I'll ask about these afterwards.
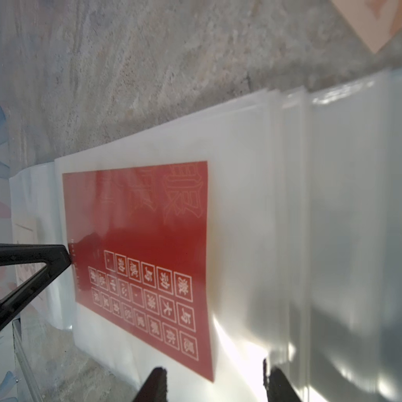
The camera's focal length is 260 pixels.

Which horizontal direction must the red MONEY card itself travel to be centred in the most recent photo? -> Right
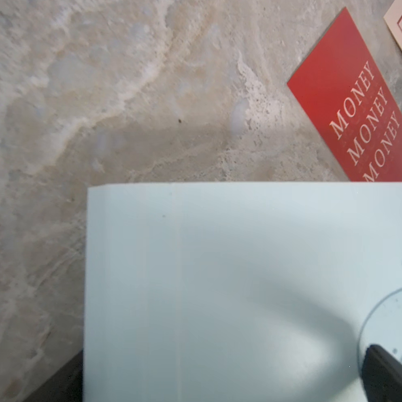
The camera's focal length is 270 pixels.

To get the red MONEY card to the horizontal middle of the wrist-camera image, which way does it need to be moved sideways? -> Left
